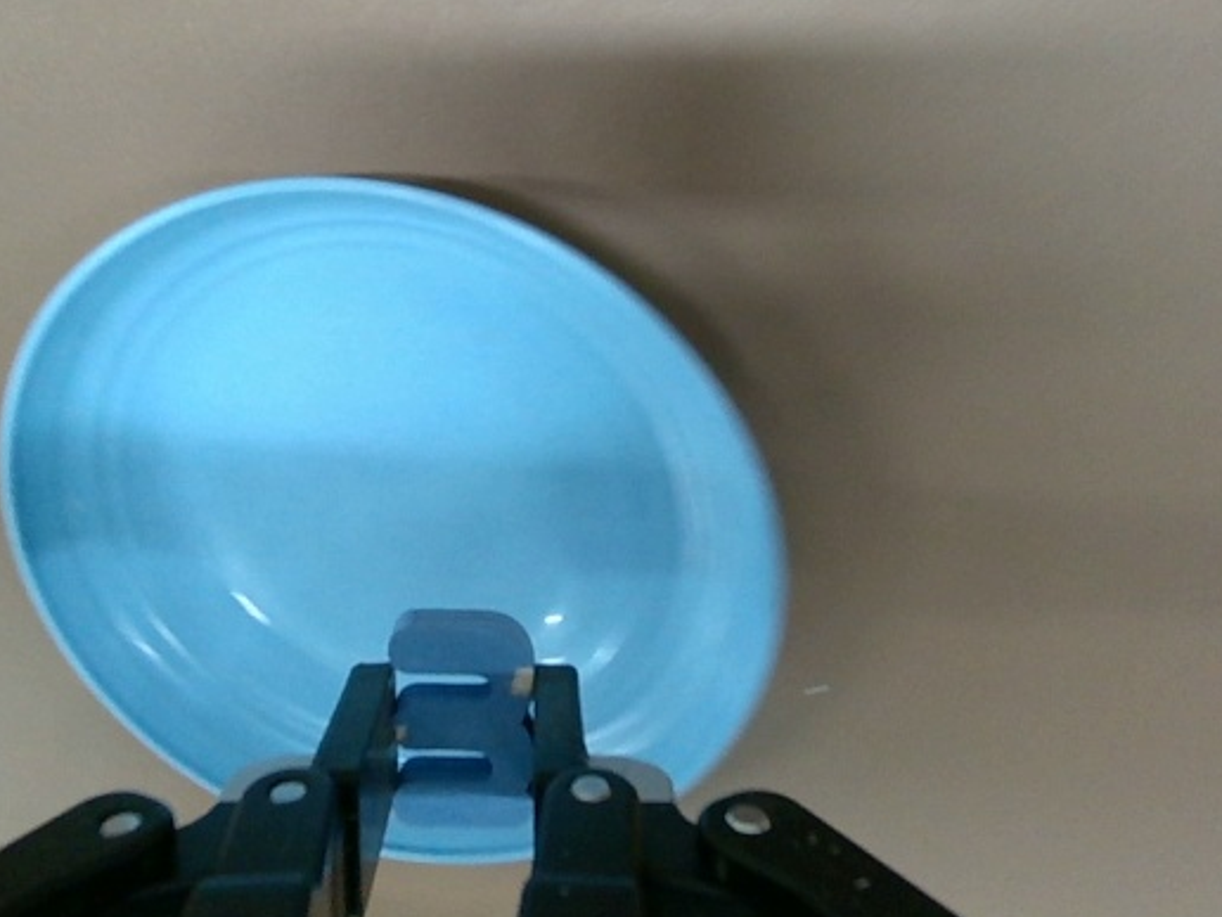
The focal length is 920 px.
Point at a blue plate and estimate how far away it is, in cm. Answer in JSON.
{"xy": [313, 408], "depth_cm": 23.4}
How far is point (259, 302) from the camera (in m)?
0.22
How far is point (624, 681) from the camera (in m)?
0.24
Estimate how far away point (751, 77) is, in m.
0.19
